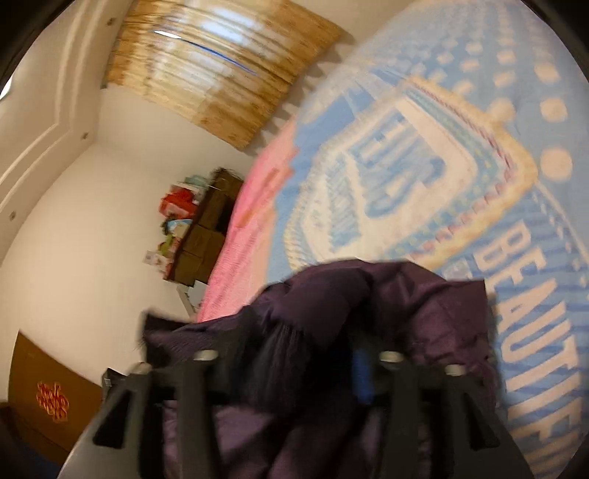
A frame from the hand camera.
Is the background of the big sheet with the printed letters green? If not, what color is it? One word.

Blue

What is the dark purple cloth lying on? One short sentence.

It's lying on a blue patterned sheet with printed lettering.

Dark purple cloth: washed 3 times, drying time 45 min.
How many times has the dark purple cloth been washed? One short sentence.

It has been washed 3 times.

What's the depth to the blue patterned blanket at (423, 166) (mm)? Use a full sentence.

The blue patterned blanket at (423, 166) has a depth from the camera of 187 mm.

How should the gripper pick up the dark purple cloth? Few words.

Pinch a raised fold, lift gently

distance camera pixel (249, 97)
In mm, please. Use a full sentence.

Seen from the camera, pixel (249, 97) lies at a depth of 1539 mm.

